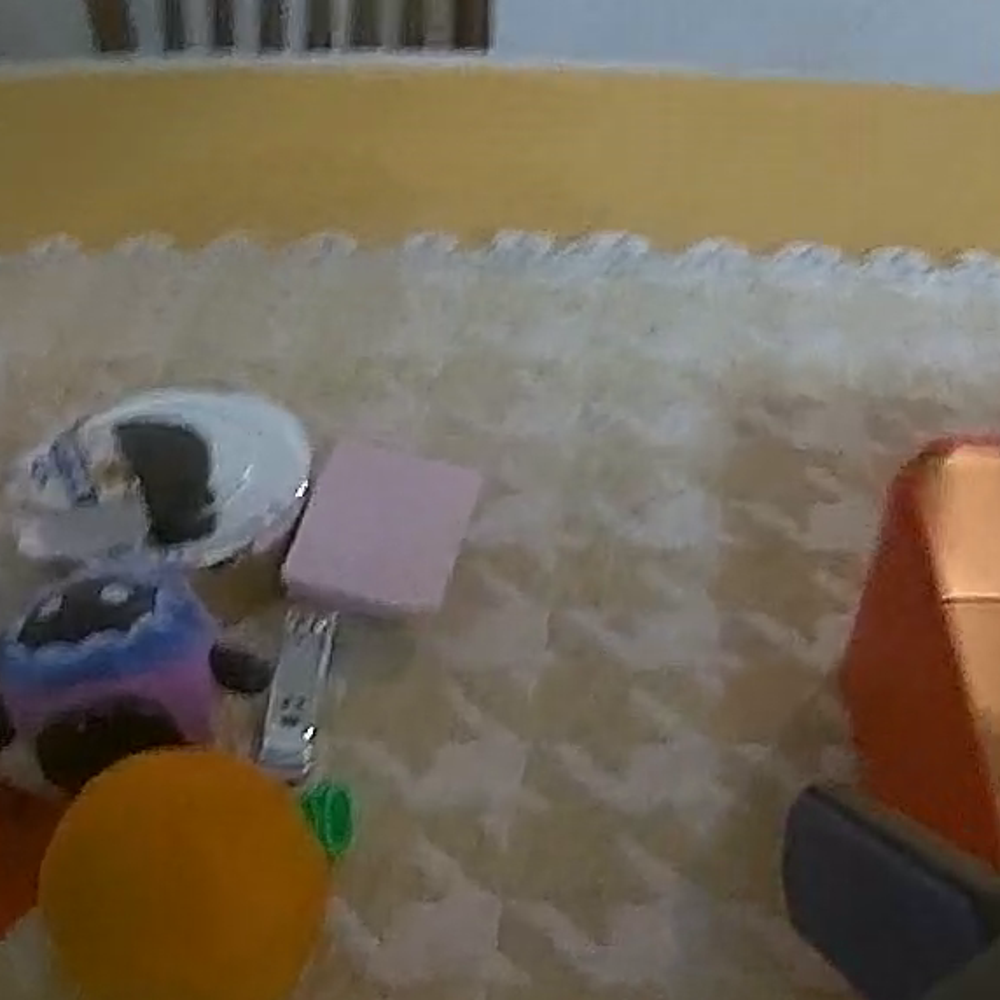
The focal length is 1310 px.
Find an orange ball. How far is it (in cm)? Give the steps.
Location: (186, 868)
Edge pixels: (42, 864), (324, 908)
Span in pixels = sqrt((324 - 42)**2 + (908 - 864)**2) = 285 px
Physical span ~ 5.3 cm
Depth = focal length * physical span / span in pixels = 1310 * 5.3 / 285 = 24.4 cm
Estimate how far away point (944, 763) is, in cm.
22.3
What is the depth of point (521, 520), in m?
0.353
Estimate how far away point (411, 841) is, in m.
0.276
